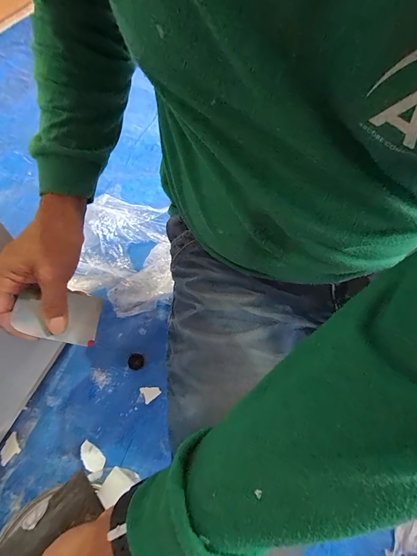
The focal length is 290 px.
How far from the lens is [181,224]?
39.2 centimetres

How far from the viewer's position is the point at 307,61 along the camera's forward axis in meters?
0.15

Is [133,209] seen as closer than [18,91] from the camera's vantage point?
Yes

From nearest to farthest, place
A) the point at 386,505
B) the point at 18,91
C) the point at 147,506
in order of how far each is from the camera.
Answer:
the point at 386,505, the point at 147,506, the point at 18,91

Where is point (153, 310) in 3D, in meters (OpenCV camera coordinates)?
(-0.124, 0.074, 0.657)

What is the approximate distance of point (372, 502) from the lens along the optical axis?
5.47 inches

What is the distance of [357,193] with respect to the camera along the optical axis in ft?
0.65

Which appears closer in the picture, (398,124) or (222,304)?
(398,124)

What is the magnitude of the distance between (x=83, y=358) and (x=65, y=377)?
0.05 metres

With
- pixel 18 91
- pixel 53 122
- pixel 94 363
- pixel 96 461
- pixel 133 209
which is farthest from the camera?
pixel 18 91

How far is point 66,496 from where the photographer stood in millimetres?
326

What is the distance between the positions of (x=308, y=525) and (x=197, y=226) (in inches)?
9.80

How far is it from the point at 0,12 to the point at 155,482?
181.4 cm

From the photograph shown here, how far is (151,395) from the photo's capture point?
0.59 metres

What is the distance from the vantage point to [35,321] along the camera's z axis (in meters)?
0.31

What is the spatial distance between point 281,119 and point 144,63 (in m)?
0.09

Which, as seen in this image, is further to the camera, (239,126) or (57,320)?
(57,320)

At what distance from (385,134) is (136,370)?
58.0 cm

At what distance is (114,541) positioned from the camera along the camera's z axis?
0.21 m

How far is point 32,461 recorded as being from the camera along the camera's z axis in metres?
0.52

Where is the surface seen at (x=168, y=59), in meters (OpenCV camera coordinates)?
(-0.023, -0.127, 0.169)

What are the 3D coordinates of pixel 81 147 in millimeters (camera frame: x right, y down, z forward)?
(-139, -143, 319)

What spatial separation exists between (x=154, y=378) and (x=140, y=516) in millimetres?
408
